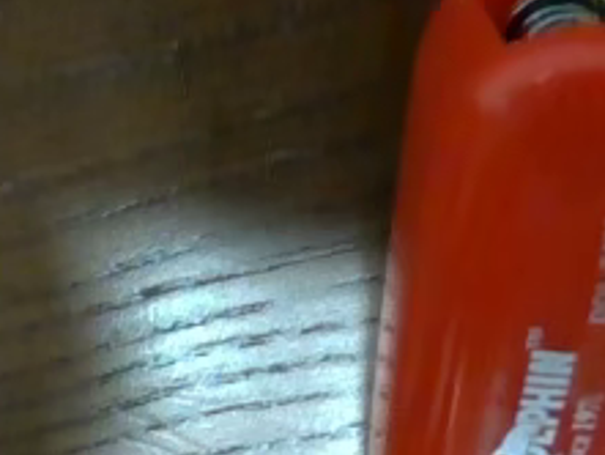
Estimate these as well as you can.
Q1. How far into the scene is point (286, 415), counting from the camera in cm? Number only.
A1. 8.4

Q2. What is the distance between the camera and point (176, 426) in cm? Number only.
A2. 8.5

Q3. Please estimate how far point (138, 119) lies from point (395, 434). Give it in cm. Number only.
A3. 3.2

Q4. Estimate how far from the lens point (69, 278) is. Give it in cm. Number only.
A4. 7.8

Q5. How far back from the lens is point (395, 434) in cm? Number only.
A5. 6.1

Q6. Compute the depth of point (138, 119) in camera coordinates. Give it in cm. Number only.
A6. 7.1

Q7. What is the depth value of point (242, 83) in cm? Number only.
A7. 7.0

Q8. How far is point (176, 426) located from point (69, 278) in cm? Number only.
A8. 1.8

